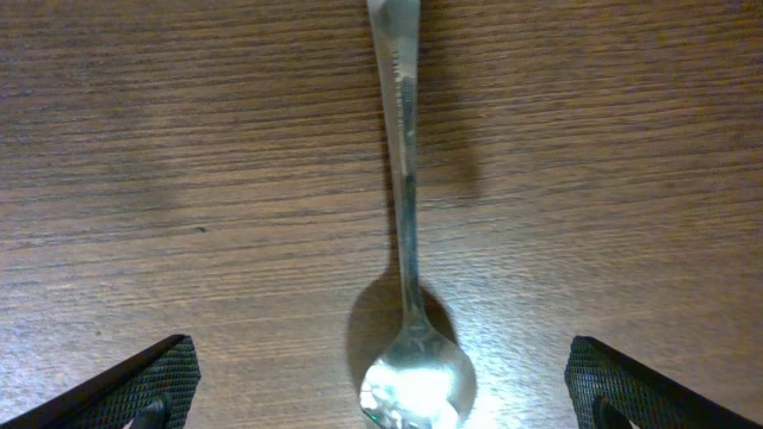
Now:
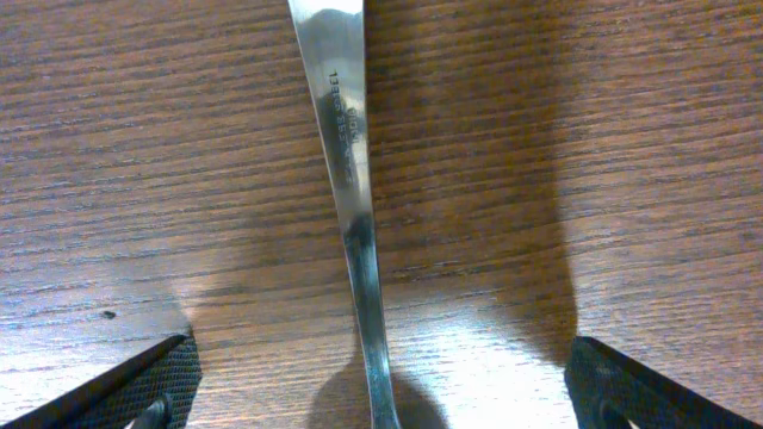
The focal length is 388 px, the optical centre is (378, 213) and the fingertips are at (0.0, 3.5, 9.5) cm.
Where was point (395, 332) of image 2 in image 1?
[420, 249]
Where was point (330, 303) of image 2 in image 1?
[374, 225]
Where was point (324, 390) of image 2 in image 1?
[364, 294]
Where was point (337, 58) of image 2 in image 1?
[397, 40]
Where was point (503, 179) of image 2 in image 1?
[505, 135]
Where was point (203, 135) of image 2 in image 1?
[289, 91]
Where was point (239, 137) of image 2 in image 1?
[316, 95]
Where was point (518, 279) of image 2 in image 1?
[512, 211]
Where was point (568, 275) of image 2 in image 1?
[547, 210]
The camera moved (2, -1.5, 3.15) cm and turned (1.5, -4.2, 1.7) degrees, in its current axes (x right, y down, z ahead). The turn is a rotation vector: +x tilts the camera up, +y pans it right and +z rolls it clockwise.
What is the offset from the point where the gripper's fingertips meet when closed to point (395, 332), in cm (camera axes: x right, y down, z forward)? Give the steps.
Same point in image 1: (420, 249)
Lens distortion: small
Corrected for the turn = (420, 249) rotated by (-1.5, 4.2, -1.7) degrees = (450, 258)
Shift in y = 258 − 332 = -74 px
Pixels from centre = 258 − 213 = 45 px
Depth = (focal length × move down − pixels from centre × move ahead) / shift = (388 × (-1.5) − 45 × 3.15) / (-74) = (-582 − 141.75) / (-74) = -723.75 / (-74) = 9.8 cm
Right of the camera = (x − centre x) × depth / focal length = (395 − 378) × 9.8 / 388 = 0.4 cm
Down from the camera = (y − centre y) × depth / focal length = (332 − 213) × 9.8 / 388 = 3.0 cm
Offset = (right, down, depth) − fingertips = (0.4, 3.0, 9.8) − (0.0, 3.5, 9.5) = (0.4, -0.5, 0.3) cm
Between the fingers? yes
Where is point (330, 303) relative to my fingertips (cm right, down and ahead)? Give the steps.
Same point in image 1: (374, 225)
Lens distortion: small
Corrected for the turn = (374, 225) rotated by (-1.5, 4.2, -1.7) degrees = (403, 235)
Shift in x = 403 − 330 = 73 px
Pixels from centre = 403 − 378 = 25 px
Depth = (focal length × move right − pixels from centre × move ahead) / shift = (388 × 2 − 25 × 3.15) / 73 = (776 − 78.75) / 73 = 697.25 / 73 = 9.6 cm
Right of the camera = (x − centre x) × depth / focal length = (330 − 378) × 9.6 / 388 = -1.2 cm
Down from the camera = (y − centre y) × depth / focal length = (303 − 213) × 9.6 / 388 = 2.2 cm
Offset = (right, down, depth) − fingertips = (-1.2, 2.2, 9.6) − (0.0, 3.5, 9.5) = (-1.2, -1.3, 0.1) cm
Between the fingers? maybe
